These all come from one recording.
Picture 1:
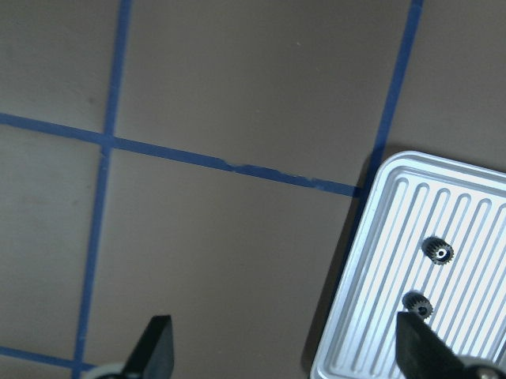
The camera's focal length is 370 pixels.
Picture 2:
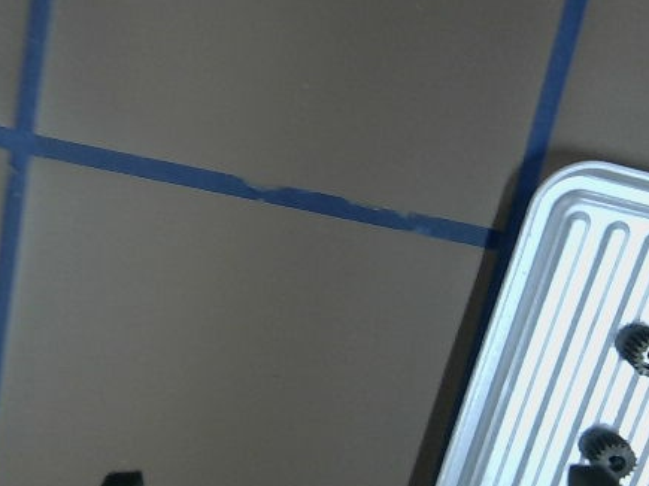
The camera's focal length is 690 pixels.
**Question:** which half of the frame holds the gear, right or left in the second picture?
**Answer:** right

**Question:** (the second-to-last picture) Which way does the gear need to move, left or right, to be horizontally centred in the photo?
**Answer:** left

